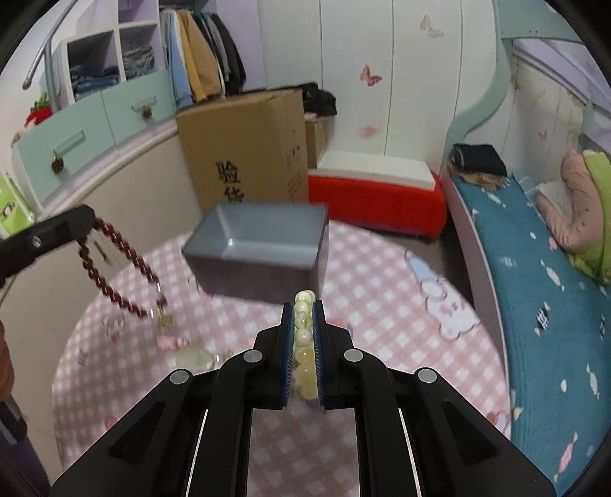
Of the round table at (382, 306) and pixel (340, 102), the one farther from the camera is pixel (340, 102).
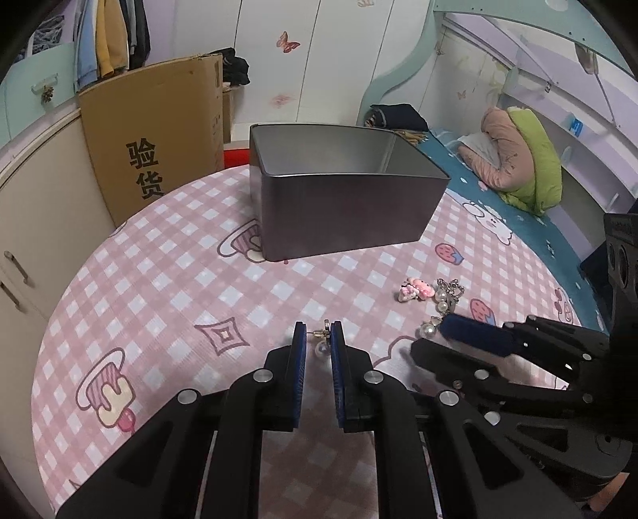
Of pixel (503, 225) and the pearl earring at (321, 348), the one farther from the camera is pixel (503, 225).
